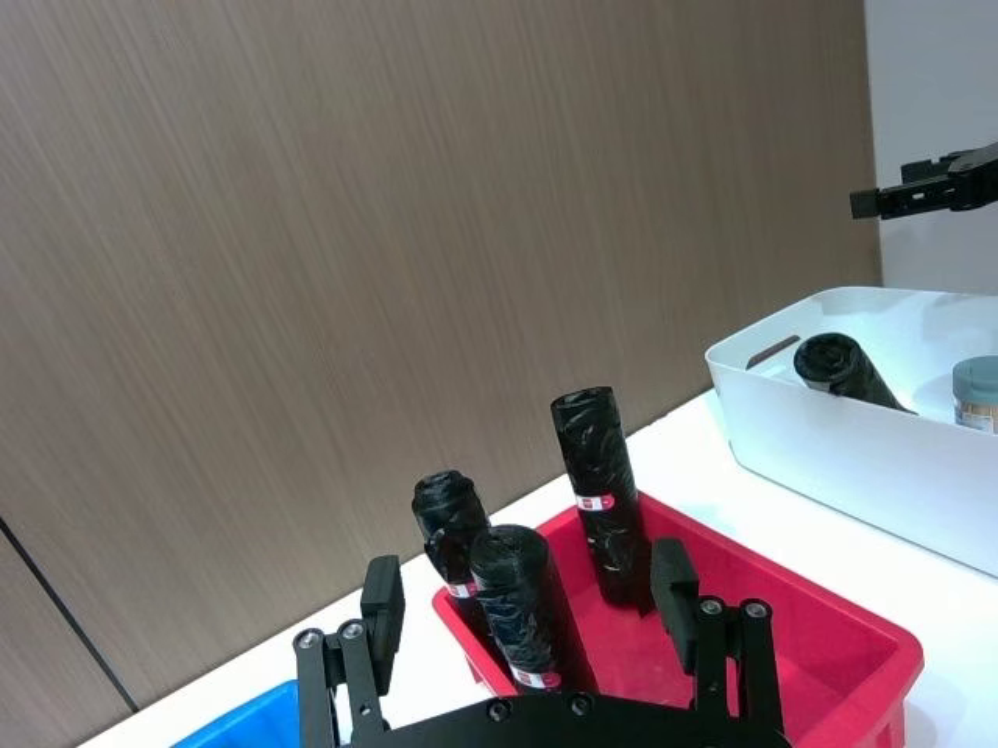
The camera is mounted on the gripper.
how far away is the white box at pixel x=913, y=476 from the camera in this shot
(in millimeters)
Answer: About 412 millimeters
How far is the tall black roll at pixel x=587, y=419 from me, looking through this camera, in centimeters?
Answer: About 42 centimeters
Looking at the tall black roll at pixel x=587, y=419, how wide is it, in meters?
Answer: About 0.05 meters
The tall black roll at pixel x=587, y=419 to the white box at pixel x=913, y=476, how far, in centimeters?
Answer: About 22 centimeters
